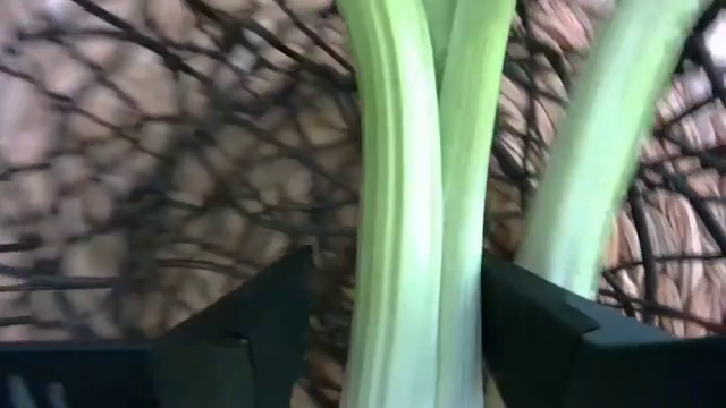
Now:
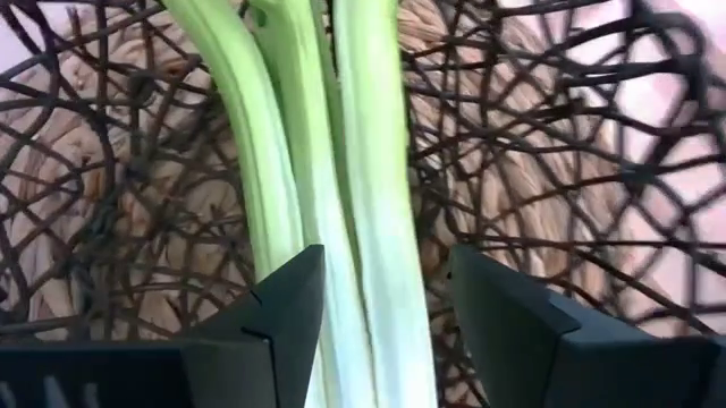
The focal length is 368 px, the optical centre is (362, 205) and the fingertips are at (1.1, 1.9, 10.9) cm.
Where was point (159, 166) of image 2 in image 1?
[230, 131]
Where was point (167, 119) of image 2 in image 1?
[249, 80]
